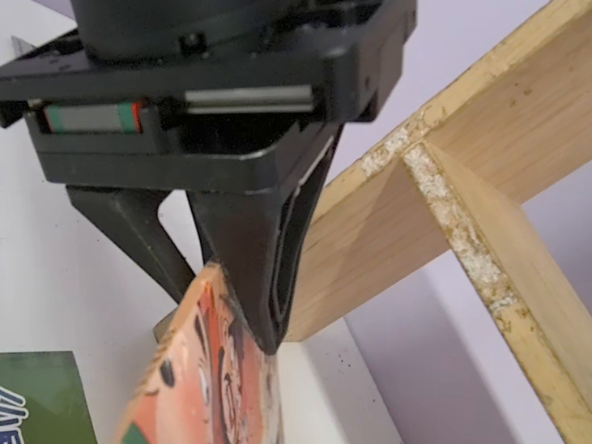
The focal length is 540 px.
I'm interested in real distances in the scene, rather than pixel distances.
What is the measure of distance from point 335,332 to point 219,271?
457mm

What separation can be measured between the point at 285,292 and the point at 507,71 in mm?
160

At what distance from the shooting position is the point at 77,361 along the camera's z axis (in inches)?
12.08

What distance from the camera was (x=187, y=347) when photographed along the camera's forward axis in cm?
10.8

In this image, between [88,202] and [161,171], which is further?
[88,202]

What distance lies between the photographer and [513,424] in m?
0.56

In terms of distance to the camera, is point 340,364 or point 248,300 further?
point 340,364

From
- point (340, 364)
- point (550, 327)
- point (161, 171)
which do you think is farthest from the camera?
point (340, 364)

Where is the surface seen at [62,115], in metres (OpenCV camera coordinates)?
(-0.064, -0.027, 0.143)

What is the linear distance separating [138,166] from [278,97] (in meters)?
0.04

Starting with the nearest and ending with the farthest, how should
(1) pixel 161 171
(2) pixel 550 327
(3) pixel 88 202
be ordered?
(1) pixel 161 171, (3) pixel 88 202, (2) pixel 550 327

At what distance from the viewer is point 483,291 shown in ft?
0.85

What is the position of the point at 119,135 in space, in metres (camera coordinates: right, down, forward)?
(-0.046, -0.021, 0.139)

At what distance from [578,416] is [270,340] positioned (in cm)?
13.4

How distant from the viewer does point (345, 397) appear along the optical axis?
532mm

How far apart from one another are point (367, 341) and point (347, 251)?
29.5cm

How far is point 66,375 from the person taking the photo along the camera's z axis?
28.2cm

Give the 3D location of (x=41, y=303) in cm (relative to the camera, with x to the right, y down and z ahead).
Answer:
(-15.7, 4.6, 31.0)

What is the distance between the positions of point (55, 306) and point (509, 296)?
24.9 centimetres

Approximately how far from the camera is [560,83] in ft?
1.03

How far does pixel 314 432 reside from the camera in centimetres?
45.9

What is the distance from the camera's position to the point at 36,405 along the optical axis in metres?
0.26
